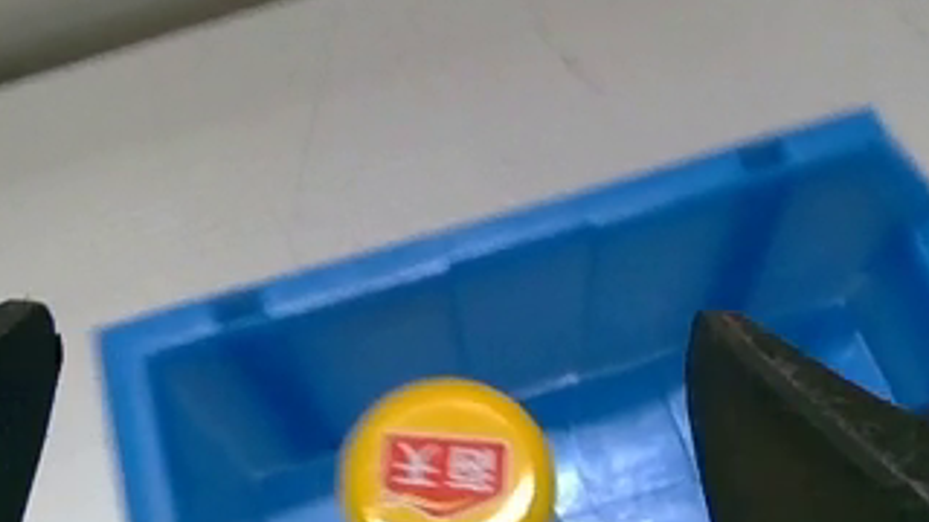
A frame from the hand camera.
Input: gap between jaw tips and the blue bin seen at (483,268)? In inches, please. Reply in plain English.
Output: The blue bin seen at (483,268) is 5.5 in away.
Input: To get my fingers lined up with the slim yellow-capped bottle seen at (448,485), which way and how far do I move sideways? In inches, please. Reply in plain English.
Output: 0.5 in to the right, more or less.
